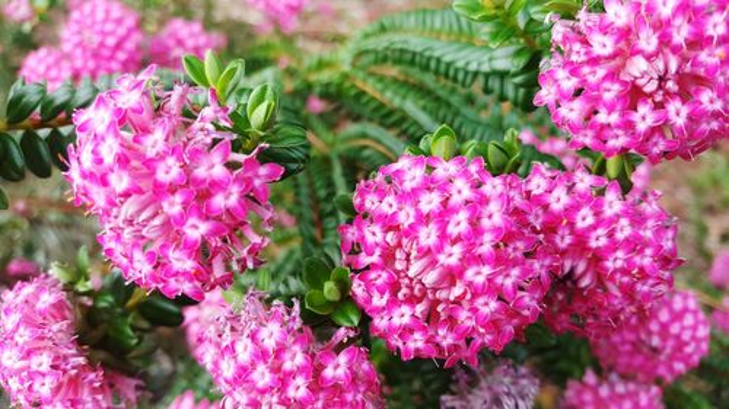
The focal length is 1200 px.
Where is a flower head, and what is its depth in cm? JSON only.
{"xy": [168, 188], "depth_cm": 26.7}
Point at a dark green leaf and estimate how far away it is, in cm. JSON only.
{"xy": [161, 312], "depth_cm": 35.2}
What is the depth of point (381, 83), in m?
0.423
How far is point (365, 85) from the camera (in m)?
0.428
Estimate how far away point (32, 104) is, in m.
0.336
